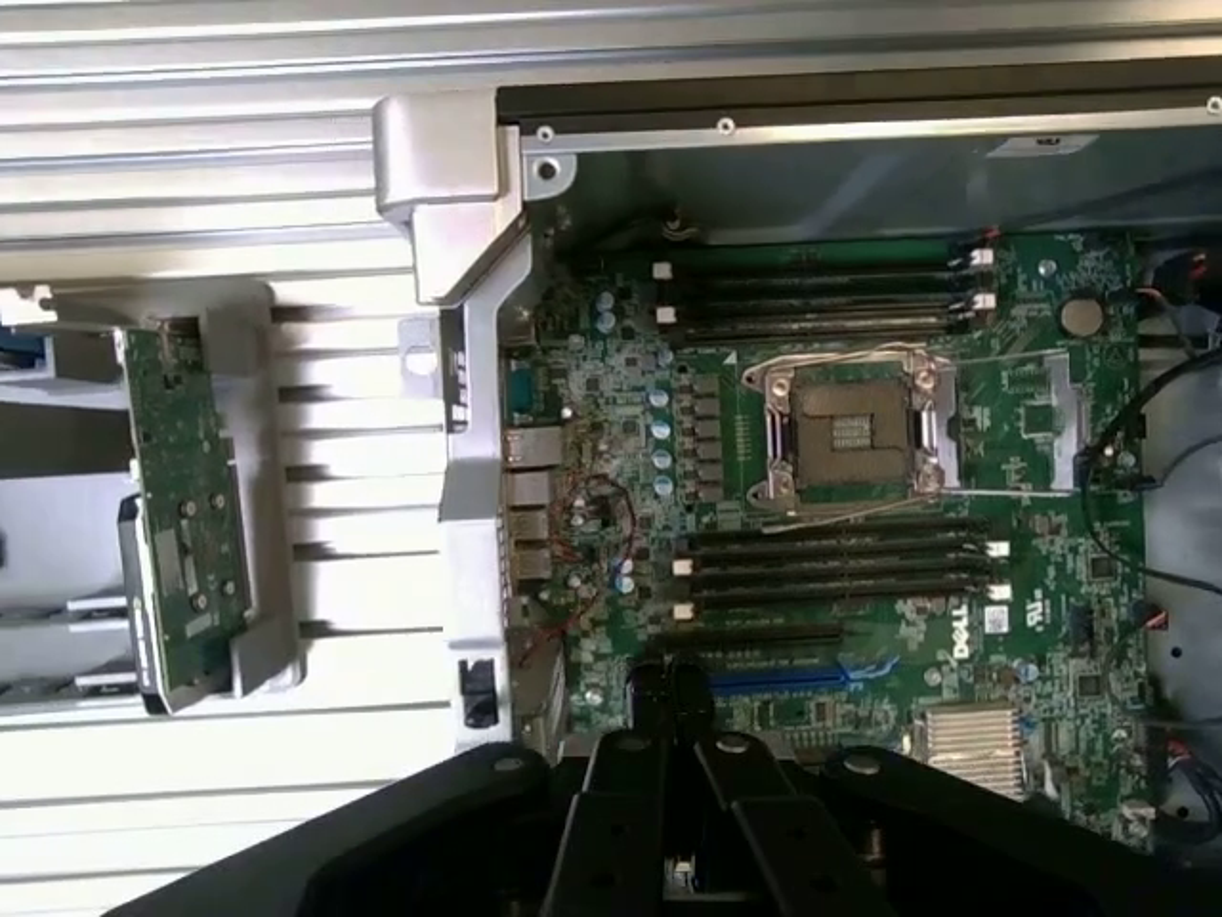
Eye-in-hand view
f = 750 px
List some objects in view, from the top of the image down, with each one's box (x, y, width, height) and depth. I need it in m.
open silver computer case: [374, 63, 848, 783]; 0.355 m
grey metal bracket: [374, 90, 153, 216]; 0.207 m
green circuit board: [506, 235, 643, 611]; 0.357 m
green computer motherboard: [504, 235, 645, 611]; 0.358 m
black RAM slot: [674, 258, 285, 25]; 0.354 m
black RAM slot: [668, 273, 312, 35]; 0.354 m
black RAM slot: [678, 294, 288, 35]; 0.353 m
black RAM slot: [680, 306, 269, 30]; 0.354 m
black RAM slot: [666, 313, 289, 37]; 0.353 m
green circuit board: [116, 325, 134, 370]; 0.317 m
metal CPU socket: [743, 350, 212, 164]; 0.357 m
black RAM slot: [689, 514, 302, 38]; 0.355 m
black RAM slot: [691, 533, 290, 36]; 0.356 m
black RAM slot: [685, 554, 308, 42]; 0.355 m
black RAM slot: [693, 577, 294, 36]; 0.356 m
black RAM slot: [651, 623, 195, 30]; 0.358 m
silver heatsink: [922, 703, 101, 96]; 0.361 m

